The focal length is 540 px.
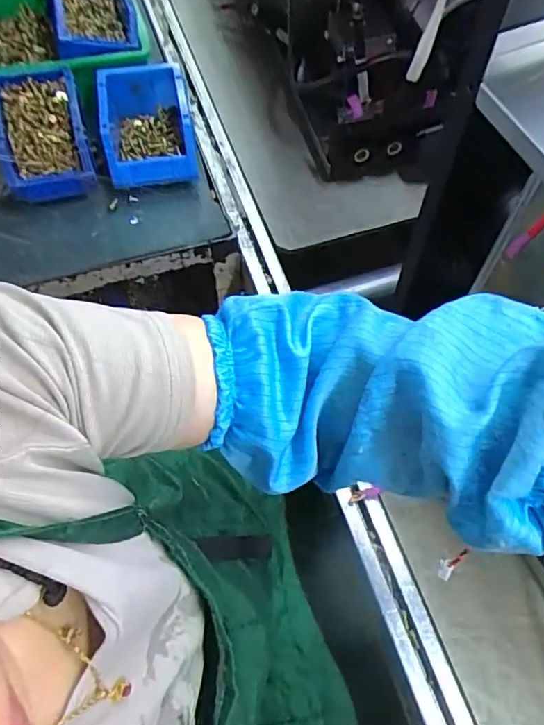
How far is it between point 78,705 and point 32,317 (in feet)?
0.554

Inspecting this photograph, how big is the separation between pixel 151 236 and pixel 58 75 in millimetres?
237

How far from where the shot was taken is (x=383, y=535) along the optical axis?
1.748 ft

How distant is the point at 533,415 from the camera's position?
217 mm

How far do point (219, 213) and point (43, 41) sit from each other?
35.4 centimetres

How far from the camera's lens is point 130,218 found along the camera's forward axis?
676 millimetres

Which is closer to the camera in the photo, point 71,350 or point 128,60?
point 71,350

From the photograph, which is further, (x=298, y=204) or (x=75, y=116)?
(x=298, y=204)

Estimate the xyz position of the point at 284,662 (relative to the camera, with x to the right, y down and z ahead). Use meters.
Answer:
(0.014, 0.326, 0.584)

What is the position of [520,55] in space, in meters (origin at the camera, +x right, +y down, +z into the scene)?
(0.163, -0.202, 0.356)

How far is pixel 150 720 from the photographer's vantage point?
0.265m

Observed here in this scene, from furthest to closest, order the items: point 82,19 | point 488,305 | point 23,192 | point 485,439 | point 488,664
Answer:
point 82,19
point 23,192
point 488,664
point 488,305
point 485,439

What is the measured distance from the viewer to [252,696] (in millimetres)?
502

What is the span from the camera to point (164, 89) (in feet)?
2.373

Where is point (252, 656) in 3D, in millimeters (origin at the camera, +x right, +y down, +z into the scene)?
(-19, 287, 525)

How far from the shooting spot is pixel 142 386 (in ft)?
0.877

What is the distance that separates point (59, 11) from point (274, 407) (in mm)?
676

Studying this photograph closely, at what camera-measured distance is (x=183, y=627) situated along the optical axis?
298 mm

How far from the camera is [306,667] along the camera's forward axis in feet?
1.922

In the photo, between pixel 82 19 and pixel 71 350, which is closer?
pixel 71 350

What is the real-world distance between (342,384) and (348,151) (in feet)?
1.664

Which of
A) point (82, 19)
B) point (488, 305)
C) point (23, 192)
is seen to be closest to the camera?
point (488, 305)

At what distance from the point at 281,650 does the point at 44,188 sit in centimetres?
60.0
